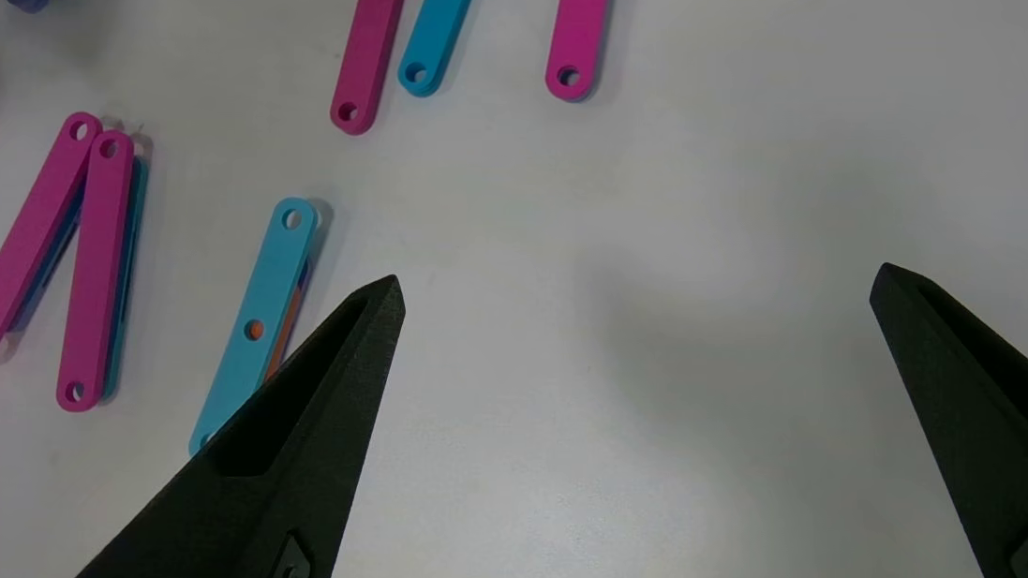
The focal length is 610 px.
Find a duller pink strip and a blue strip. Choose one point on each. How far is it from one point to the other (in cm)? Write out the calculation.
Duller pink strip: pixel (580, 26), depth ≈ 25.4 cm
Blue strip: pixel (284, 251), depth ≈ 26.0 cm
Offset across the image ≈ 15.8 cm
Depth offset = 26.0 - 25.4 = 0.6 cm
Total distance = √(offset across the image² + depth offset²) = √(15.8² + 0.6²) = 15.8 cm
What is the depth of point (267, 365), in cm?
25.7
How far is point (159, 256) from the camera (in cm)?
28.3
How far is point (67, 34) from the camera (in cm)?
30.9
